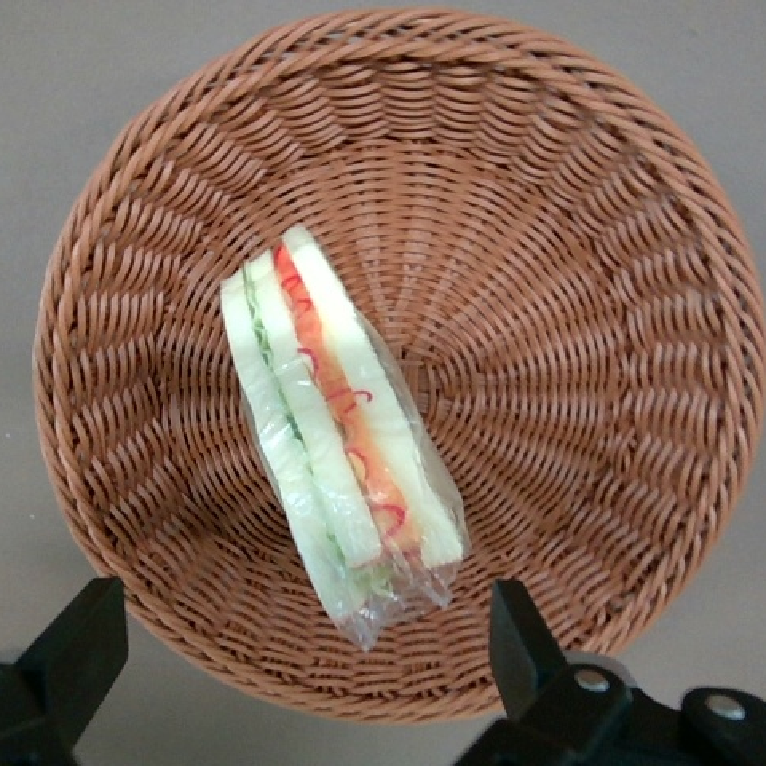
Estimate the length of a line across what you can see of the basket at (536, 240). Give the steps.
Real size ≈ 28.9 cm
Edge pixels: (68, 521), (728, 203)
Apparent size = √((728 − 68)² + (521 − 203)²) = 733 px
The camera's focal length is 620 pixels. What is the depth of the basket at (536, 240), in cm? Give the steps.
Distance = focal length × real size ÷ apparent size = 620 × 28.9 ÷ 733 = 24.4 cm
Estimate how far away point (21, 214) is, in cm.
28.4
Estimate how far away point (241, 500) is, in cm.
29.9
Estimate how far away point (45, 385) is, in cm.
24.7
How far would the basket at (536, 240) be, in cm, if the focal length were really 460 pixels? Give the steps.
Distance = focal length × real size ÷ apparent size = 460 × 28.9 ÷ 733 = 18.1 cm
